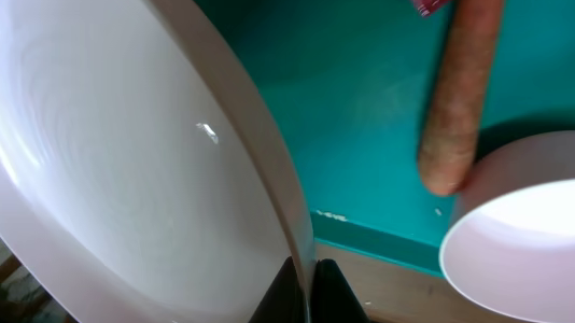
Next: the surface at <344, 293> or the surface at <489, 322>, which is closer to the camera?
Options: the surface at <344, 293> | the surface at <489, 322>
the surface at <344, 293>
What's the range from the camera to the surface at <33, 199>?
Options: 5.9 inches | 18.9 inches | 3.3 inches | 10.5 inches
5.9 inches
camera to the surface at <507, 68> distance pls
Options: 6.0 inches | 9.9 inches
6.0 inches
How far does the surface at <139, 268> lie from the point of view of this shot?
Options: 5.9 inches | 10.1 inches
5.9 inches
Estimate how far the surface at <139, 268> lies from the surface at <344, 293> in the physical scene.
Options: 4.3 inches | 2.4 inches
4.3 inches
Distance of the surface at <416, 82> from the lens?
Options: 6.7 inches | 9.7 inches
6.7 inches
